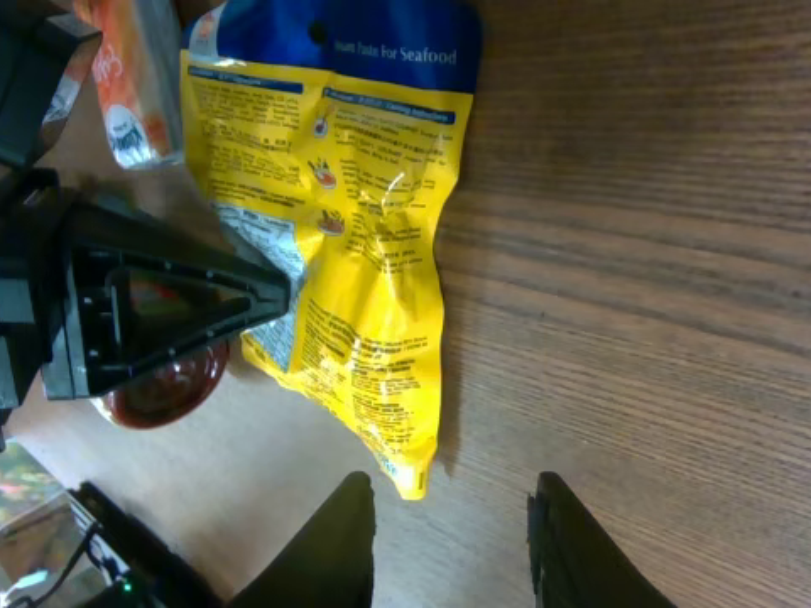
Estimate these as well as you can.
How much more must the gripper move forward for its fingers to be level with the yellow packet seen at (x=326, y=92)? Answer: 4.6 in along the approach axis.
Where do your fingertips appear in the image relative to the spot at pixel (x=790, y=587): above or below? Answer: In the image, the fingertips are above the spot at pixel (x=790, y=587).
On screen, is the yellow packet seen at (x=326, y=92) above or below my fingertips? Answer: In the 2D image, the yellow packet seen at (x=326, y=92) is above the fingertips.
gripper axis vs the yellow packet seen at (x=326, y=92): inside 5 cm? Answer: no
